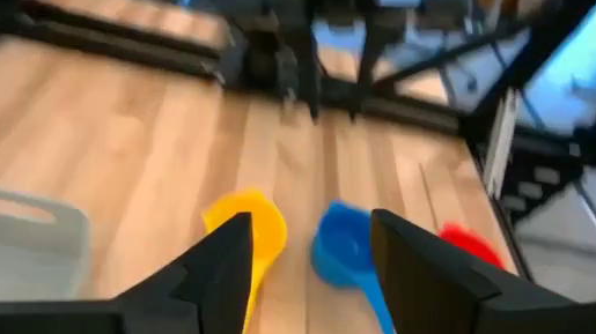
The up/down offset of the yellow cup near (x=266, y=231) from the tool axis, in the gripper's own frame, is 13.8 cm down.
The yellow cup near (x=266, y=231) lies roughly 27.2 cm from the fingertips.
